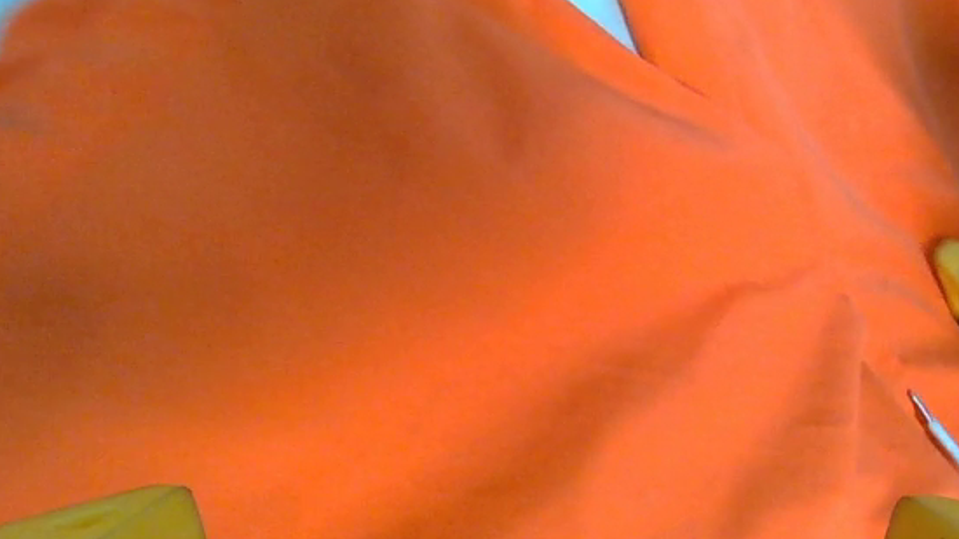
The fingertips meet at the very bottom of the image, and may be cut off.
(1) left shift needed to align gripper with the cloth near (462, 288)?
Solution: yep
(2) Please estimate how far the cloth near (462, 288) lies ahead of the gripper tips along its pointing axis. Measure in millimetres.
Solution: 101 mm
